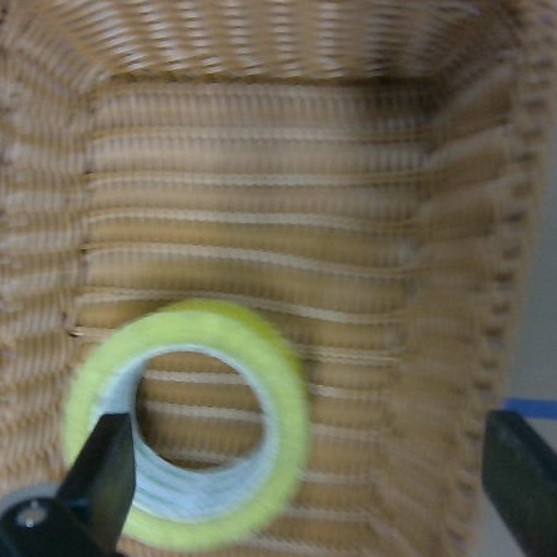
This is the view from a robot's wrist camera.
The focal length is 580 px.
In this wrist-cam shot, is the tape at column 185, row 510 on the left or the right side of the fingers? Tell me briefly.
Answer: Looks like left.
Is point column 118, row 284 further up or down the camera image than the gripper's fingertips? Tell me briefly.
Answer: In the camera image, point column 118, row 284 appears further up.
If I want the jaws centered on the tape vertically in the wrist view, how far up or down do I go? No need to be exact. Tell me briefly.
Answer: It's 9 centimetres down.
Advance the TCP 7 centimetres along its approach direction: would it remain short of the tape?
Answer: Yes.
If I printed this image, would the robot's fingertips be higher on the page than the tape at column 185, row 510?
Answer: Yes.
